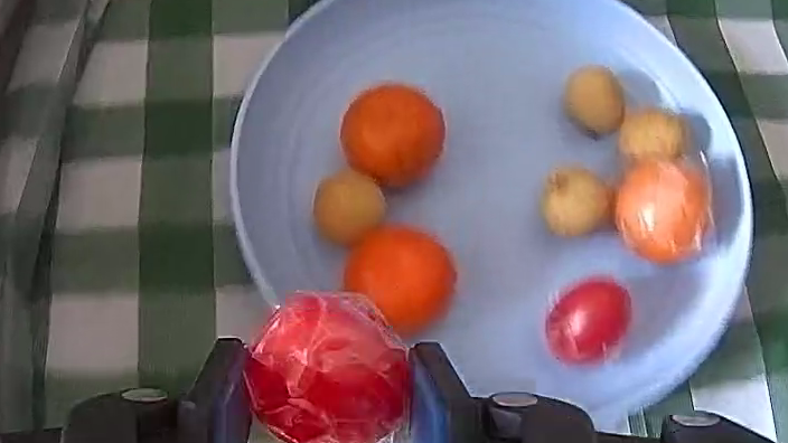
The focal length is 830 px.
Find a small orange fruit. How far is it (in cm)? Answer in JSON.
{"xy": [391, 132], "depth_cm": 30.0}
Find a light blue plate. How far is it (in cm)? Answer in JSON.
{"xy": [490, 40], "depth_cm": 34.4}
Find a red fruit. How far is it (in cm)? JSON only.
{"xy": [329, 379], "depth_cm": 12.8}
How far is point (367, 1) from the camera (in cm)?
33.8
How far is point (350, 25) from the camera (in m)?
0.336
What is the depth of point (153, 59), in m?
0.351
